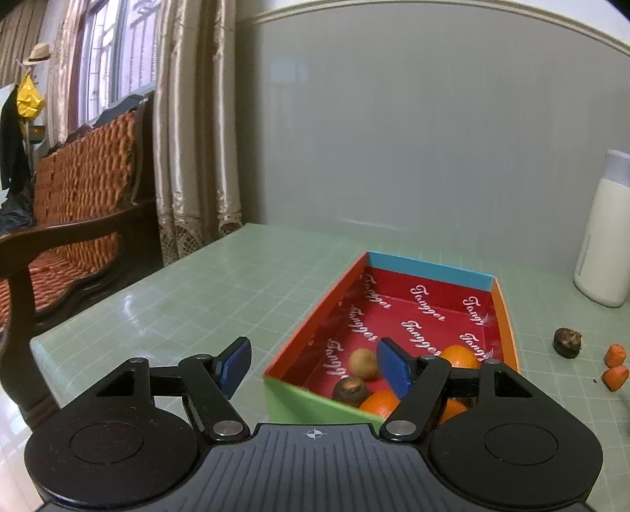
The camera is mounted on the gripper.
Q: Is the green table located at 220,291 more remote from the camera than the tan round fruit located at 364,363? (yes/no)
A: yes
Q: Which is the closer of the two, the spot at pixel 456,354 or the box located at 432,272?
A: The spot at pixel 456,354 is closer to the camera.
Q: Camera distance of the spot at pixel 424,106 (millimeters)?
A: It's roughly 476 mm from the lens.
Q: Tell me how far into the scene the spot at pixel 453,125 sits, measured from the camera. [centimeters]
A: I'd say 46.6 cm.
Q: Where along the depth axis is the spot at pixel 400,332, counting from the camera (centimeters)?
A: It's 30.6 cm away.
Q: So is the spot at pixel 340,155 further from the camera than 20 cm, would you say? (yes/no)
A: yes
